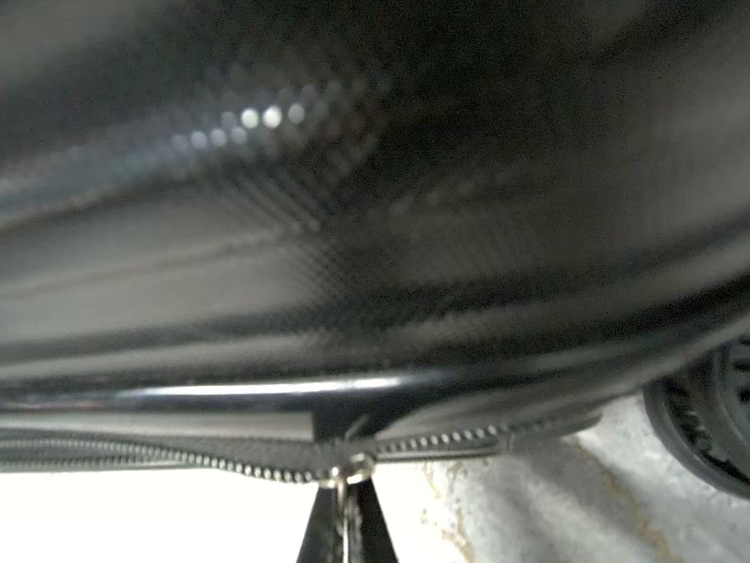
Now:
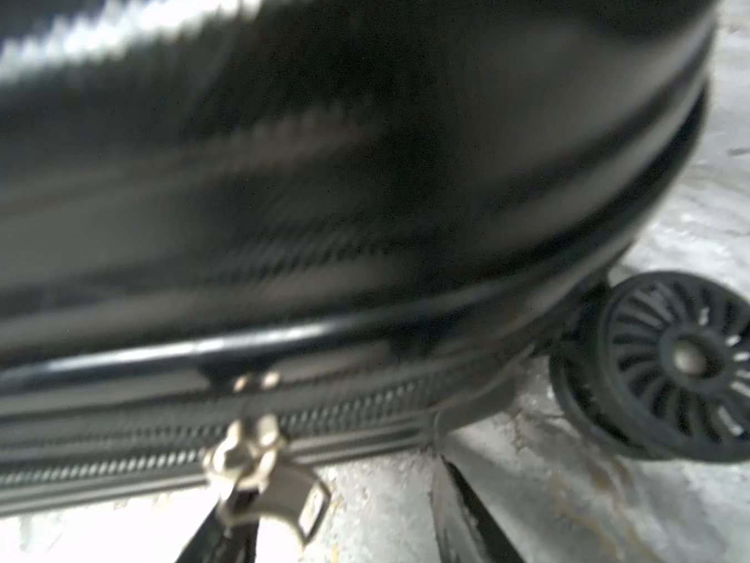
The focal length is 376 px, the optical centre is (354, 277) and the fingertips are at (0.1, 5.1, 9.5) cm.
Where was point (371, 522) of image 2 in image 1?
[495, 488]
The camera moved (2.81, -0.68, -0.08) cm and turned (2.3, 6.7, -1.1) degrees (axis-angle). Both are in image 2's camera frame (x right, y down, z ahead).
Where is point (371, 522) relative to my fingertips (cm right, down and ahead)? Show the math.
Same point in image 1: (495, 488)
Lens distortion: small
Corrected for the turn = (495, 488) rotated by (-2.3, -6.7, 1.1) degrees = (445, 503)
Shift in x = 445 - 371 = 74 px
Pixels from centre = 445 - 354 = 91 px
Depth = (focal length × move right - pixels from centre × move ahead) / shift = (376 × 2.81 - 91 × (-0.08)) / 74 = (1056.56 - (-7.28)) / 74 = 1063.84 / 74 = 14.4 cm
Right of the camera ≈ 0.7 cm
Down from the camera ≈ 8.7 cm
From the fingertips = (right, down, depth) - fingertips = (0.7, 8.7, 14.4) - (0.1, 5.1, 9.5) = (0.6, 3.6, 4.9) cm
Would the fingertips close on that exact spot? no
